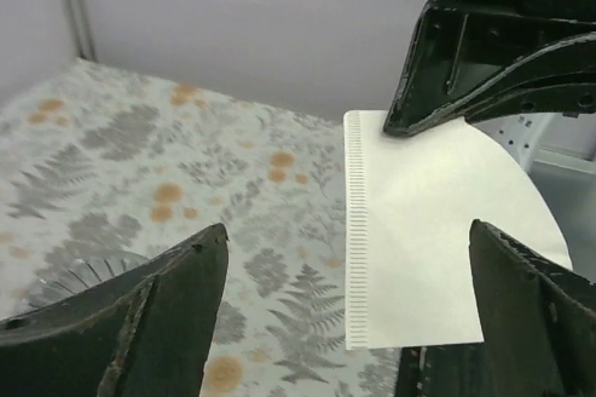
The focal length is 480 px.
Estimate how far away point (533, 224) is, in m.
0.218
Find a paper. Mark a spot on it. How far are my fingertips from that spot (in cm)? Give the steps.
Where the fingertips would meet: pixel (346, 236), depth ≈ 14.9 cm
Paper: pixel (416, 190), depth ≈ 20.6 cm
Forward = object depth - fingertip depth = 20.6 - 14.9 = 5.7 cm
Right of the fingertips ≈ 3.0 cm
Down from the fingertips ≈ -1.2 cm
Total distance = √(forward² + right² + down²) = √(5.7² + 3.0² + (-1.2)²) = 6.6 cm
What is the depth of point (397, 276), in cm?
19.3
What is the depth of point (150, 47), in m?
0.916
